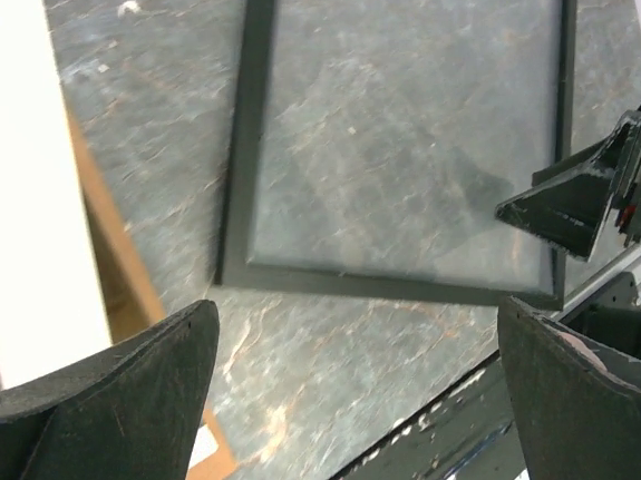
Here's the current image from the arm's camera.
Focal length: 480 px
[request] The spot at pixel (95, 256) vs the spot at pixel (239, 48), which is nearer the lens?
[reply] The spot at pixel (95, 256).
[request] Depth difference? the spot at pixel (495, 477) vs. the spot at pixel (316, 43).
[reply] ~63 millimetres.
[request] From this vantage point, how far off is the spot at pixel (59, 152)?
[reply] ~269 millimetres.
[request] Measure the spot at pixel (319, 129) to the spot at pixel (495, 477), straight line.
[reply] ~336 millimetres.
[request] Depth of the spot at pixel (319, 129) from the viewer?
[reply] ~346 millimetres.
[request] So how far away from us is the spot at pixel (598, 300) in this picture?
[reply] ~487 millimetres.
